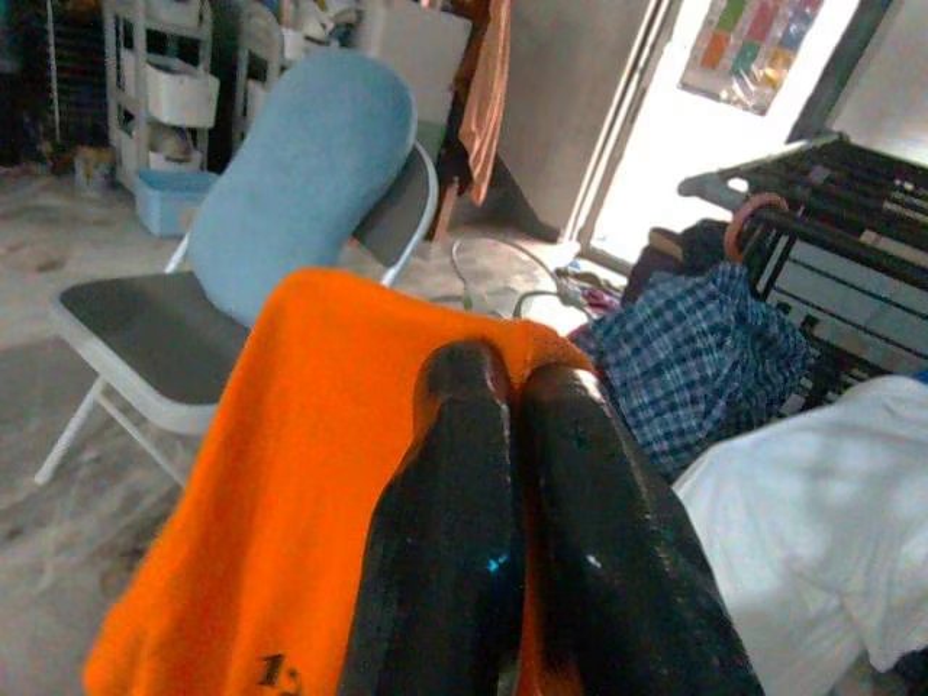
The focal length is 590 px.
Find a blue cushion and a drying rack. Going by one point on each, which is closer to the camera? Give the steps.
Blue cushion: pixel (326, 145), depth ≈ 90.2 cm
Drying rack: pixel (848, 254), depth ≈ 52.9 cm
Comparison: 52.9 < 90.2
Answer: drying rack
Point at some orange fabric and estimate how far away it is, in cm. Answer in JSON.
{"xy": [242, 590], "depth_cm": 15.4}
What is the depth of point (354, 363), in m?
0.127
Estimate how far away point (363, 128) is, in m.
0.887
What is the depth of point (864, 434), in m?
0.519
